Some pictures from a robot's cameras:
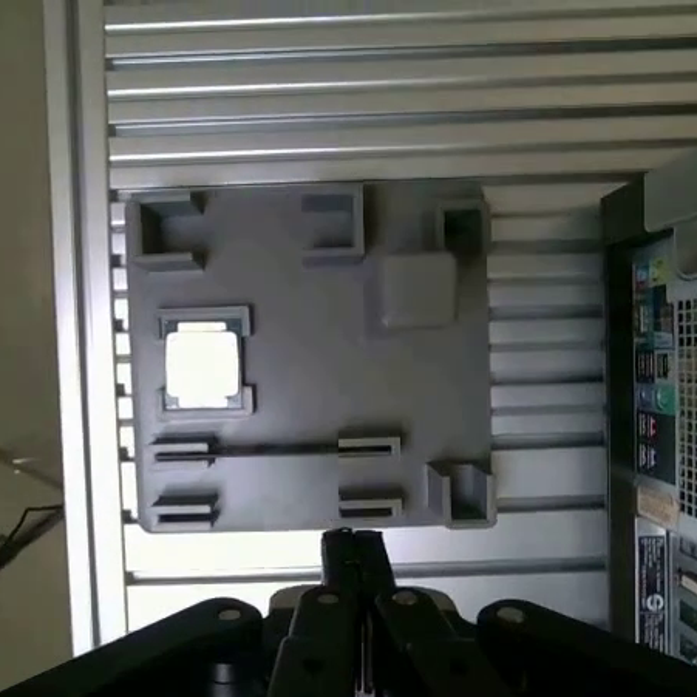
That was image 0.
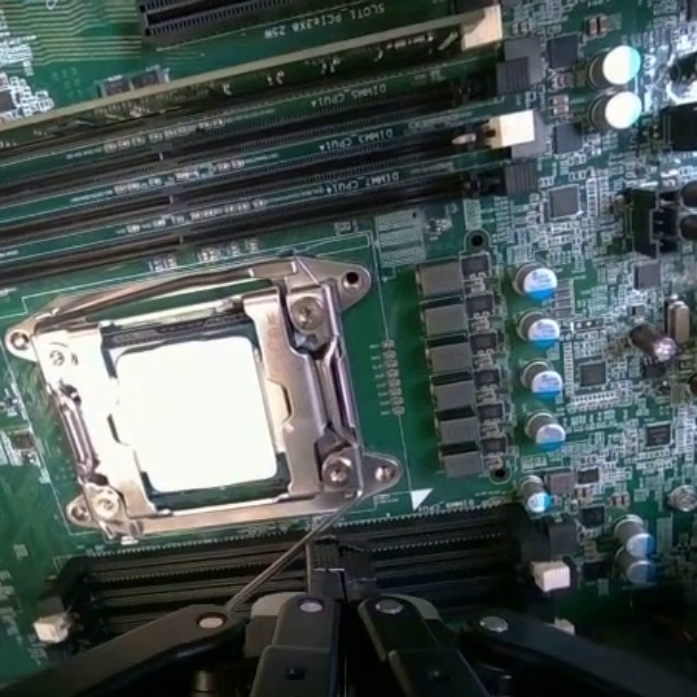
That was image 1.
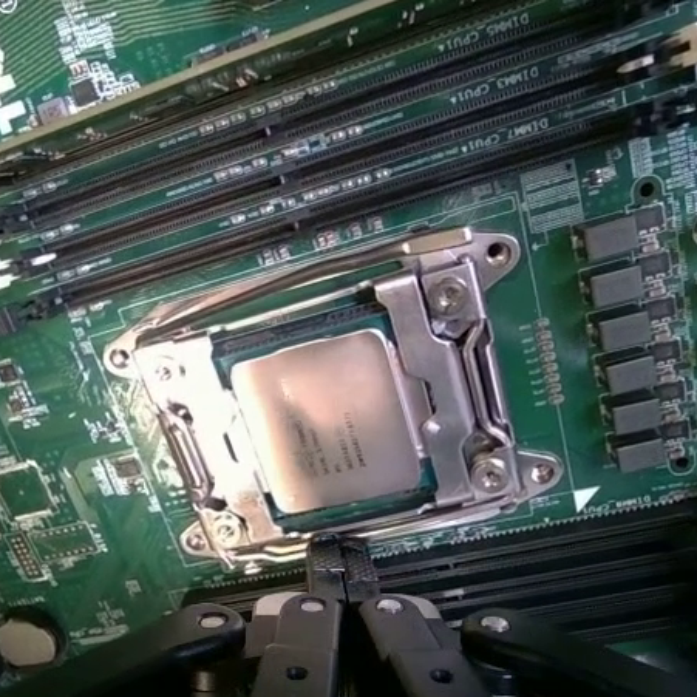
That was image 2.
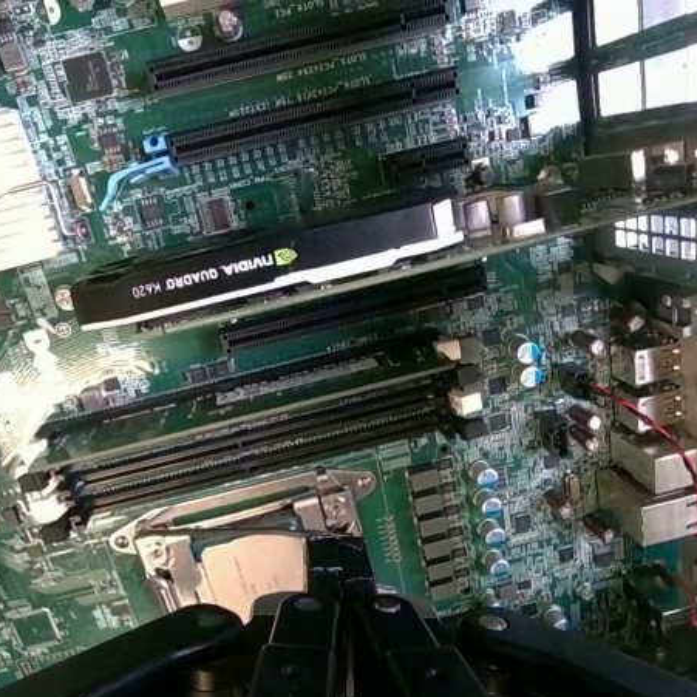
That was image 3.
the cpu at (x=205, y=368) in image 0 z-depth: 13.9 inches.
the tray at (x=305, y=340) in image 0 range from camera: 14.4 inches.
